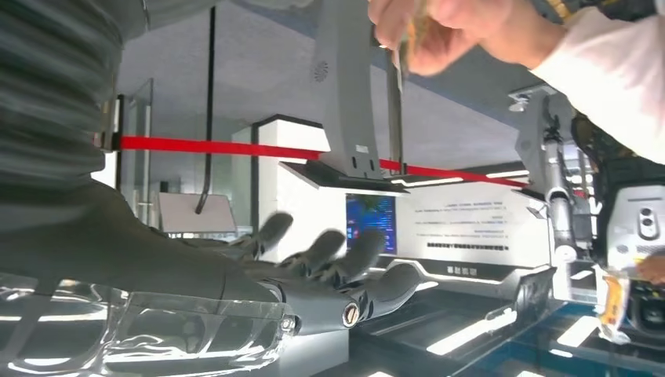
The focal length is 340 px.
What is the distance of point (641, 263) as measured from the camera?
59.63 inches

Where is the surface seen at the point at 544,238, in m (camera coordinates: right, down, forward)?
(5.045, 1.078, 7.953)

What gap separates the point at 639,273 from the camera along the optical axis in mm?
1519

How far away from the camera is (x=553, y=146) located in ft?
5.777

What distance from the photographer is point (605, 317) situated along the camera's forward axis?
67.39 inches

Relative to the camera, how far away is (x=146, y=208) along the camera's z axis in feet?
9.647

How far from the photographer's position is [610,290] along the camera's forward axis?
169.4 cm

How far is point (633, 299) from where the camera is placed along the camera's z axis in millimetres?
1705

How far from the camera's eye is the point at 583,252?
1706mm

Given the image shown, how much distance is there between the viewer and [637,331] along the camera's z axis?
66.92 inches

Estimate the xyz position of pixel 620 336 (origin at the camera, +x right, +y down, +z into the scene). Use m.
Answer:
(1.450, 0.722, 1.681)
